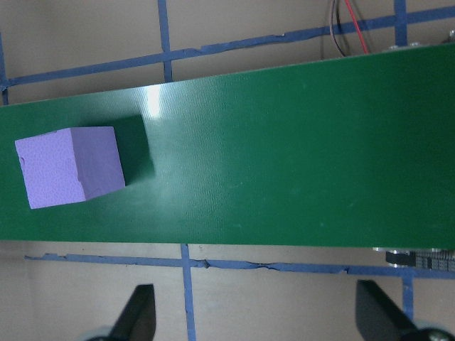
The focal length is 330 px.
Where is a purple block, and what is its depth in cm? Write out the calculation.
Location: (70, 165)
Endpoints: (62, 129), (79, 201)
Apparent span = √((79 - 62)² + (201 - 129)²) = 74 px
Actual span ≈ 6.0 cm
Distance from the camera = focal length × actual span / apparent span = 330 × 6.0 / 74 = 26.8 cm
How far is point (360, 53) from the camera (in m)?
0.31
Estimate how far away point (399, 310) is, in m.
0.12
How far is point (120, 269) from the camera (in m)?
0.42
